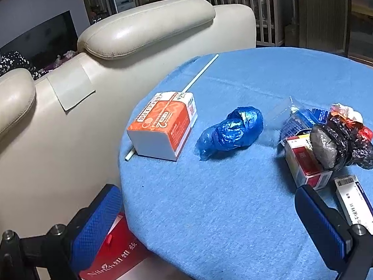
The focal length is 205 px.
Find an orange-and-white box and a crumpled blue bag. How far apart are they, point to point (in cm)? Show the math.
Orange-and-white box: at (162, 127), depth ≈ 34.6 cm
Crumpled blue bag: at (232, 131), depth ≈ 34.0 cm
Gap across the image ≈ 11.9 cm
Depth gap = 34.6 - 34.0 = 0.6 cm
Distance = √(gap across the image² + depth gap²) = √(11.9² + 0.6²) = 11.9 cm
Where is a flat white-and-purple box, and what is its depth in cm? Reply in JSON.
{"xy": [357, 203], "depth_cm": 22.7}
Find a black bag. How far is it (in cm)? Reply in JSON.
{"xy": [340, 144], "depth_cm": 23.3}
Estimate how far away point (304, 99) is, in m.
0.47
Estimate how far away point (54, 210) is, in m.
0.49
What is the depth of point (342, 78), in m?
0.54
